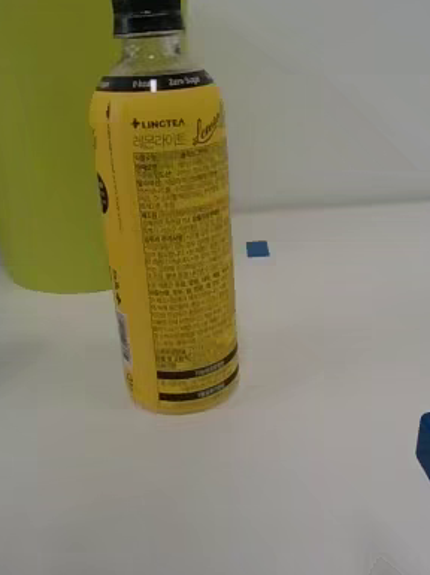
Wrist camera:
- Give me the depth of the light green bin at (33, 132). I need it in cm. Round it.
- ~39 cm
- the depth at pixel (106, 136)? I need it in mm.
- ~251 mm
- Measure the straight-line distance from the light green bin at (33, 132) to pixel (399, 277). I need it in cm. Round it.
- ~29 cm
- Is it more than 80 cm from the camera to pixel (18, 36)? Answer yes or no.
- no
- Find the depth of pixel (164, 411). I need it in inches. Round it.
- ~12 in
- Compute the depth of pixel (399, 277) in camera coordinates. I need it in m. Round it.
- ~0.45 m
